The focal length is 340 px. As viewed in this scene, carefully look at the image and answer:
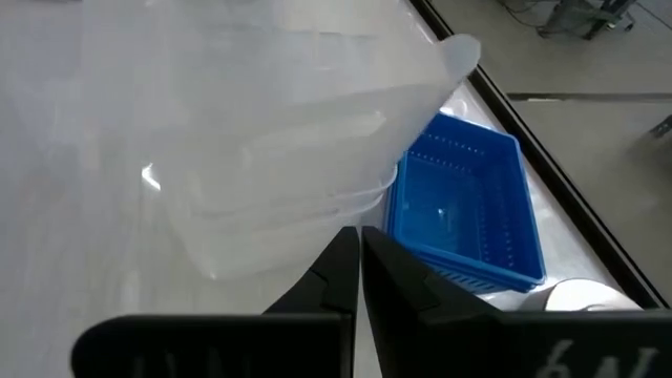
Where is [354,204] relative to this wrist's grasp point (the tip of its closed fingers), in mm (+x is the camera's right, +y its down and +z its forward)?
(8, -3, 215)

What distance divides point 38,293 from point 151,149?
0.136 m

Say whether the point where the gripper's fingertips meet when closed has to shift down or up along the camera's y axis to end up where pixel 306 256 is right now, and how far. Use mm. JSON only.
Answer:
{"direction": "down", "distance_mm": 38}

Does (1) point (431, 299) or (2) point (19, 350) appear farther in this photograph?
(2) point (19, 350)

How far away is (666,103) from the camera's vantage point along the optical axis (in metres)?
2.480

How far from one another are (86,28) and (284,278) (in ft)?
1.173

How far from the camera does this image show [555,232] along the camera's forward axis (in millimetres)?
363

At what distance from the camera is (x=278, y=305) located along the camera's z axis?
0.199ft

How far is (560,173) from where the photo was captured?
0.409 meters

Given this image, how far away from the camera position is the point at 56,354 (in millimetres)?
204

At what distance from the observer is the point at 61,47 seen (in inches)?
13.74

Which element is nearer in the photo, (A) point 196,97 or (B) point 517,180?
(B) point 517,180

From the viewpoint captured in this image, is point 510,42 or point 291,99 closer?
point 291,99

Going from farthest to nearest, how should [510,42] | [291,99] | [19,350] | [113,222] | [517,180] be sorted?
[510,42] > [291,99] > [517,180] > [113,222] > [19,350]

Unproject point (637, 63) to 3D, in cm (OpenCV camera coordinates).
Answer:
(247.5, -101.1, 275.6)

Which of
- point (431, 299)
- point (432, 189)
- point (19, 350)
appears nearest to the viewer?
point (431, 299)

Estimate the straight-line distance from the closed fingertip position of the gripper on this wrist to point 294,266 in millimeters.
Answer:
175

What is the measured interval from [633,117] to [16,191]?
120.67 inches

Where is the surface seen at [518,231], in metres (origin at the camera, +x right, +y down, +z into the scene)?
(0.146, 0.035, 0.270)

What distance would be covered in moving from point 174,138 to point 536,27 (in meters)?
3.291

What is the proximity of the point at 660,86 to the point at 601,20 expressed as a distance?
740 millimetres

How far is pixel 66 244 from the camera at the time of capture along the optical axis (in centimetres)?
24.2

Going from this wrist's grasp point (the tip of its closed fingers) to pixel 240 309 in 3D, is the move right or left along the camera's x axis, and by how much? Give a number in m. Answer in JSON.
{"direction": "left", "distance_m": 0.077}

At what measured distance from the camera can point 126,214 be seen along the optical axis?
0.868ft

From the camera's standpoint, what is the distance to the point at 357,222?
0.314 metres

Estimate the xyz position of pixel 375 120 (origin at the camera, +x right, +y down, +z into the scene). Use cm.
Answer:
(4.6, -7.6, 38.5)

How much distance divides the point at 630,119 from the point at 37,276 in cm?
300.7
